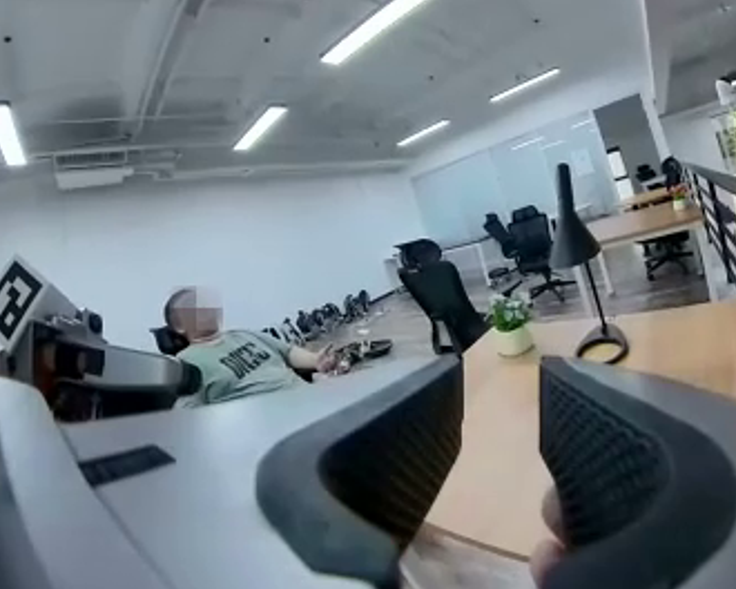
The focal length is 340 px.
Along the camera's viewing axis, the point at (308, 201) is 6.16 metres out.
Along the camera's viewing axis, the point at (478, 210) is 6.08 metres out.
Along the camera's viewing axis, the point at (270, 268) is 5.71 metres out.
